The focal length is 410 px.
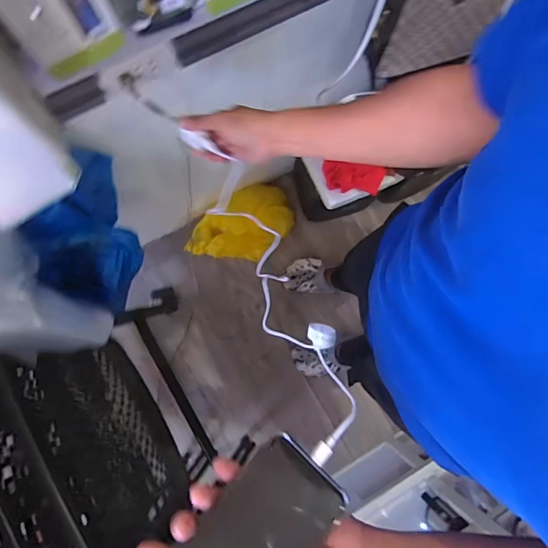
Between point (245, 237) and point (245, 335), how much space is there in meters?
0.299

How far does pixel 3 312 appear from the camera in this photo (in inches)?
21.17

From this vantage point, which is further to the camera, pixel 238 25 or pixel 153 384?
pixel 153 384

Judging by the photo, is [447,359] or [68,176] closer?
[447,359]

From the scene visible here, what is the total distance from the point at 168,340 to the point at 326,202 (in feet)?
2.257

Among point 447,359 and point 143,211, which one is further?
point 143,211

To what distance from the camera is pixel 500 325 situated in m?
0.218

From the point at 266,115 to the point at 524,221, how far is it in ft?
1.279

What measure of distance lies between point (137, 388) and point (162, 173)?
0.522 metres

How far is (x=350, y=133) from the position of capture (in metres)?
0.471

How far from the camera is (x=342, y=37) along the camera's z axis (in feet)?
2.566

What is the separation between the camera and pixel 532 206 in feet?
0.626

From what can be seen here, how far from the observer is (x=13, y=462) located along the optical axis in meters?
0.628

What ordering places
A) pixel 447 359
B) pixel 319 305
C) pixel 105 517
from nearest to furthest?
pixel 447 359, pixel 105 517, pixel 319 305

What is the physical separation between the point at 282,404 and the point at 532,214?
118.7cm

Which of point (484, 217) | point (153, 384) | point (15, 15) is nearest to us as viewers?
point (484, 217)

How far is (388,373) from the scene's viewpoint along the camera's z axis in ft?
1.356

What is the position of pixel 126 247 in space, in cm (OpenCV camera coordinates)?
(-25.8, -4.9, 70.1)

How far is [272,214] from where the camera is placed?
4.391 ft

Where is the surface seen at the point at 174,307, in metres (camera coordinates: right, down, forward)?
(-0.329, 0.102, 1.342)

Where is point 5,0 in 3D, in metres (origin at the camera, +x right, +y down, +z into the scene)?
(-0.223, -0.227, 0.314)

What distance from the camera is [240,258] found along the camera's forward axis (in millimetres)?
1376

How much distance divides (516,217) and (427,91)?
0.265 metres
